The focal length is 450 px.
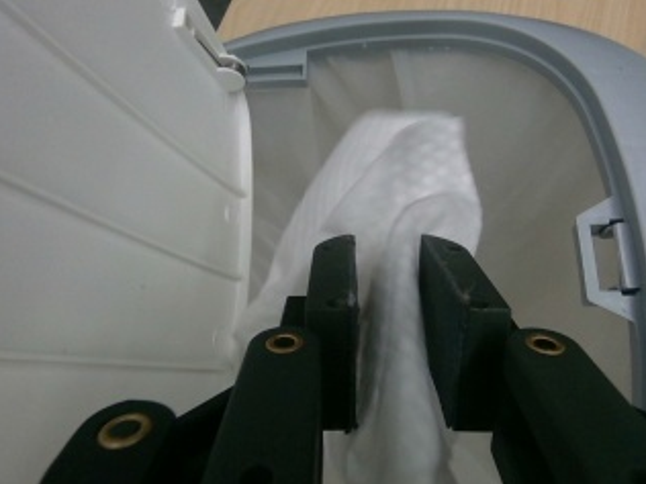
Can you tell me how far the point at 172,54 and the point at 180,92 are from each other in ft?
0.038

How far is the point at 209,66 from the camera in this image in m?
0.158

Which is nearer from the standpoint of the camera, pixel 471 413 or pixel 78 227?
pixel 471 413

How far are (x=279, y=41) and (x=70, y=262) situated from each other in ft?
0.360

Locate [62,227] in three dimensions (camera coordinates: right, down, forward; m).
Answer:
(-0.057, -0.003, 0.100)

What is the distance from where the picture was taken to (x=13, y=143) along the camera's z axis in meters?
0.090

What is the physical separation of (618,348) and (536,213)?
0.071 metres

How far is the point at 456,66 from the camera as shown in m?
0.167

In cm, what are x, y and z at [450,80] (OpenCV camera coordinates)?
(5.1, -6.4, 17.2)

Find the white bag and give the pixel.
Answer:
[405, 217]

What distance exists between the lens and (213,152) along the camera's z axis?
6.26 inches

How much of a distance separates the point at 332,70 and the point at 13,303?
0.135 m

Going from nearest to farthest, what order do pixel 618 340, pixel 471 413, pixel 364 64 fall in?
pixel 471 413, pixel 618 340, pixel 364 64

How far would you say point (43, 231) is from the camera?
0.096 metres

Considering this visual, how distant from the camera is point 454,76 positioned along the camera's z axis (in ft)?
0.560

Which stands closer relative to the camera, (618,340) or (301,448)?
(301,448)

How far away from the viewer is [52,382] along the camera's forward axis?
9.5cm

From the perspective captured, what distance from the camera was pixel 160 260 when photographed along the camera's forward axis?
5.13 inches
